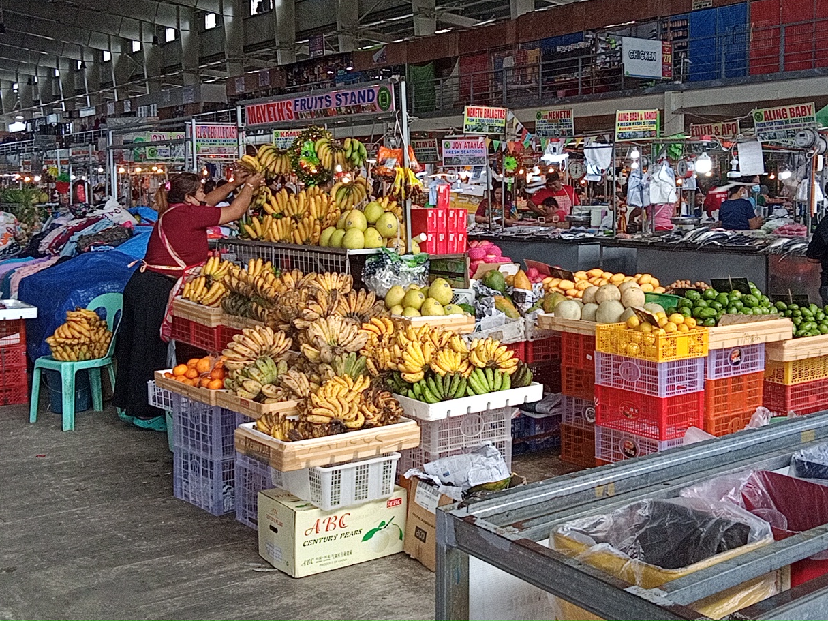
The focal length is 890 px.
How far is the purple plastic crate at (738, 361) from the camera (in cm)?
502.0
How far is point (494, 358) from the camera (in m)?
4.441
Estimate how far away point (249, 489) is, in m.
4.492
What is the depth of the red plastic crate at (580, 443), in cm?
540.0
